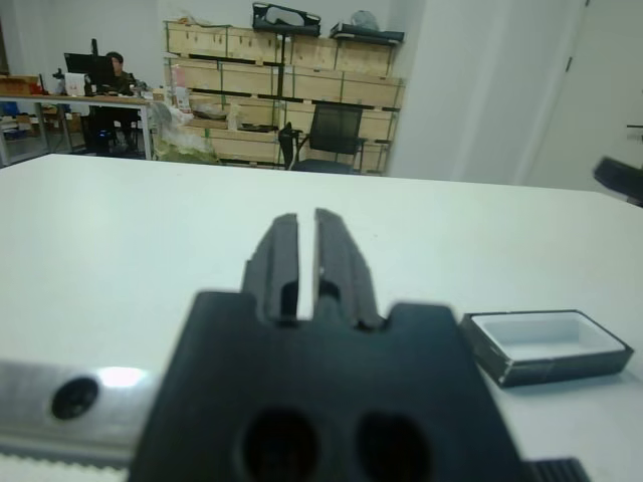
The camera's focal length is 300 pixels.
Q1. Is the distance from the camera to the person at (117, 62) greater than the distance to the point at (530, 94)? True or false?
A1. true

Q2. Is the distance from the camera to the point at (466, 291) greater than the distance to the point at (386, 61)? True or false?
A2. false

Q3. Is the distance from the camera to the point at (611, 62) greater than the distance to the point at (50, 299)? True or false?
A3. true

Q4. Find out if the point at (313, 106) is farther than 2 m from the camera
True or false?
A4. true

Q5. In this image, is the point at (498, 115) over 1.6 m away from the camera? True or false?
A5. true

